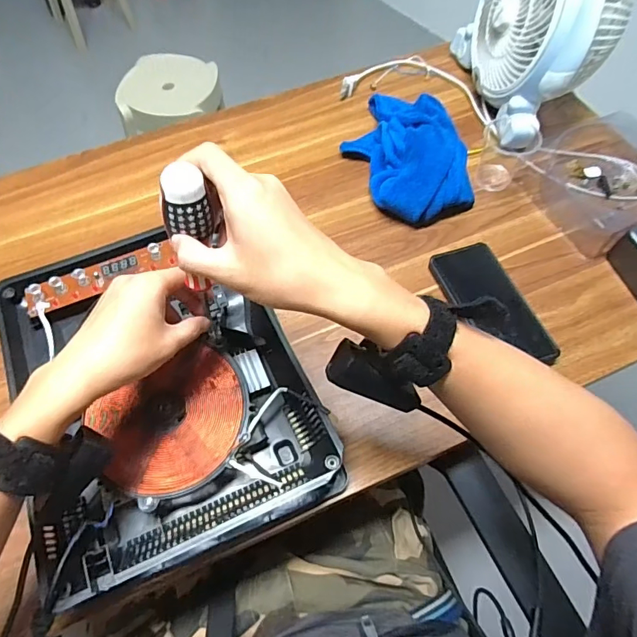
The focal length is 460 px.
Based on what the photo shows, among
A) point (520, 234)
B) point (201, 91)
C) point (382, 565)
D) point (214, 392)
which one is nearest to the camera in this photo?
point (214, 392)

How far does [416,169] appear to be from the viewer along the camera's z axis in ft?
1.946

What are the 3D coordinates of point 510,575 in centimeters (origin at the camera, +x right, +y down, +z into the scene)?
(20.1, 27.2, 49.9)

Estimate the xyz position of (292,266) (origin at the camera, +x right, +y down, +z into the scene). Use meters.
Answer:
(-0.017, -0.032, 0.286)

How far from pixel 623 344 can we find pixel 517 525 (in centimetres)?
23.6

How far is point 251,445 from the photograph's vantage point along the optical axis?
0.435 m

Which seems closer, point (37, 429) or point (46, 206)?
point (37, 429)

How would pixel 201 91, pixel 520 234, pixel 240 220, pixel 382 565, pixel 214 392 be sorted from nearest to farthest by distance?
pixel 240 220 → pixel 214 392 → pixel 382 565 → pixel 520 234 → pixel 201 91

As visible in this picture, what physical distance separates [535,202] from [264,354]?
435mm

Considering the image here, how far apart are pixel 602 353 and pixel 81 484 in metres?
0.548

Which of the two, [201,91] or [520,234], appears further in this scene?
[201,91]

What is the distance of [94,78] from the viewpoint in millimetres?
2101

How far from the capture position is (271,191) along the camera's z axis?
29.3 cm

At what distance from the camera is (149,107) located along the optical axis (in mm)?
1180

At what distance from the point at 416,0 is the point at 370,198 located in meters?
2.015

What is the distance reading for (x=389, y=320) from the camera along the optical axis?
29.1cm

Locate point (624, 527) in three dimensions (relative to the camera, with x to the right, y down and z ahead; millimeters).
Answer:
(185, 127, 292)

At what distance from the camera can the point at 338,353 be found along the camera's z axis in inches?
13.82

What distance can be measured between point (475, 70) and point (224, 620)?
0.833 meters

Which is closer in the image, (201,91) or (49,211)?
(49,211)

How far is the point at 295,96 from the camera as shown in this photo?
751 mm

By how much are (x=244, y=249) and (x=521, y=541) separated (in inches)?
17.56

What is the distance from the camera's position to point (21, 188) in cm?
62.7
